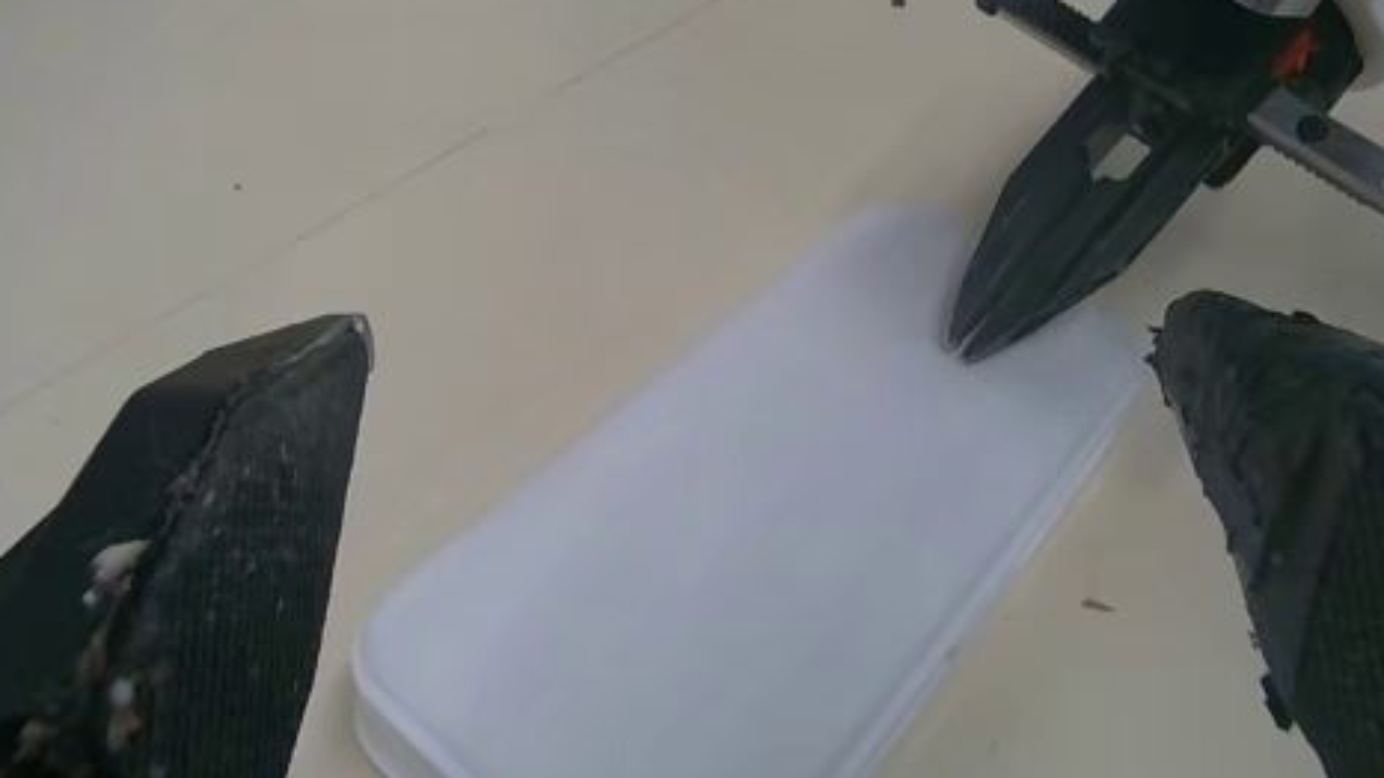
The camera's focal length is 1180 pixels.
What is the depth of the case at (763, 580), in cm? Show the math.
Physical span ~ 9.4 cm
Edges: (581, 443), (925, 702)
Span in pixels = sqrt((925 - 581)**2 + (702 - 443)**2) = 431 px
Depth = focal length * physical span / span in pixels = 1180 * 9.4 / 431 = 25.7 cm
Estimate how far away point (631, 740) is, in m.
0.232
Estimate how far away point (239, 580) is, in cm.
7.2
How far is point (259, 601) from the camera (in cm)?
7.5
